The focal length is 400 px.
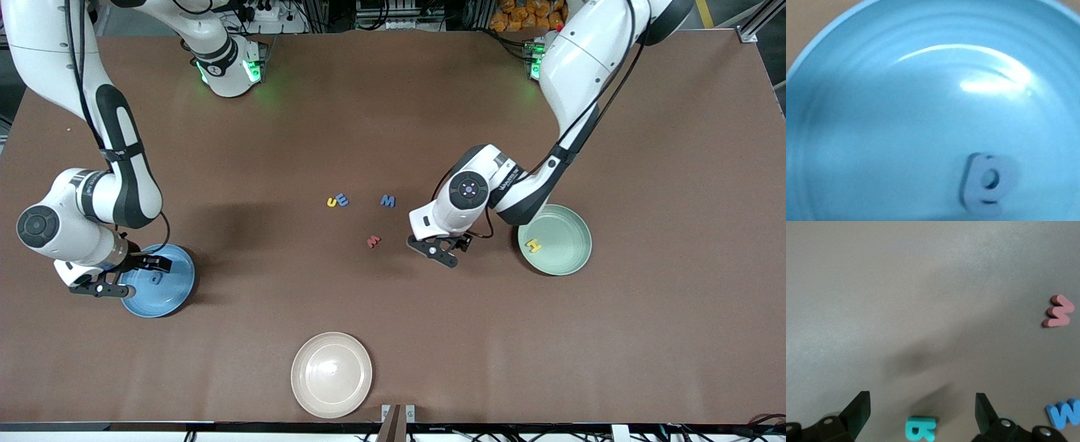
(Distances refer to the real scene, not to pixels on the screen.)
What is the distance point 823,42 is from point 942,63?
5.9 centimetres

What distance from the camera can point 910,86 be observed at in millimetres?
211

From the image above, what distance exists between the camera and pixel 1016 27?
203 millimetres

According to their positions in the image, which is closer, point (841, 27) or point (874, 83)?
point (841, 27)

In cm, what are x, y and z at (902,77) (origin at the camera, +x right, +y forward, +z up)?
(-1.6, 21.0, 1.7)

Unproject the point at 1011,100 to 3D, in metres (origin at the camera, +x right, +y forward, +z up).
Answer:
(0.042, 0.213, 0.005)

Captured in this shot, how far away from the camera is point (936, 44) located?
0.208m

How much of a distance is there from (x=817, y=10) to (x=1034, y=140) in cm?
13.3

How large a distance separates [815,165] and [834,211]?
2.8 cm

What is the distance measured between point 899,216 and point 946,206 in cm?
2.6

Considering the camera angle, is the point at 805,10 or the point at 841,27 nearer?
the point at 841,27

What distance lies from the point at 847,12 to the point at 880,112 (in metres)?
0.054

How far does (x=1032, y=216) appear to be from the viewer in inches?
8.59

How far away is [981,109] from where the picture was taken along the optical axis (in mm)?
213

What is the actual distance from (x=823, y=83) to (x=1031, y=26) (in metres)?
0.106

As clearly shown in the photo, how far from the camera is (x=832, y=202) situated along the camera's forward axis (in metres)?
0.213

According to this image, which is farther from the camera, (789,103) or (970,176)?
(970,176)

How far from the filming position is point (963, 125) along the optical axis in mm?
214

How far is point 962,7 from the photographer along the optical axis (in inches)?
7.82

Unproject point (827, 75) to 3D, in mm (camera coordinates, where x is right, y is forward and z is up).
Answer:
(-52, 199, 17)

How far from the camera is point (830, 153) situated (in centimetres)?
21.1
